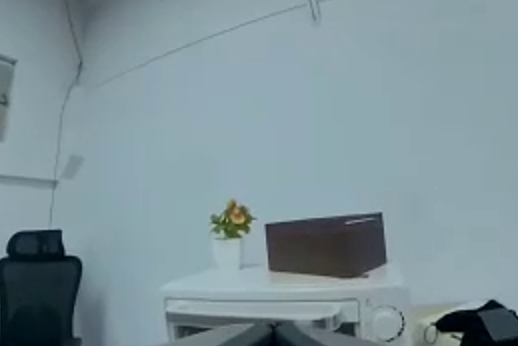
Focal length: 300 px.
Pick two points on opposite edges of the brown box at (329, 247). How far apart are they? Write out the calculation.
True size ≈ 21.9 cm
Edges: (269, 253), (385, 243)
Size in the image = √((385 − 269)² + (253 − 243)²) = 116 px
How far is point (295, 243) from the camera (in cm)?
54.9
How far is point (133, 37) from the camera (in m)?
1.738
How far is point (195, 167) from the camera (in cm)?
147.1
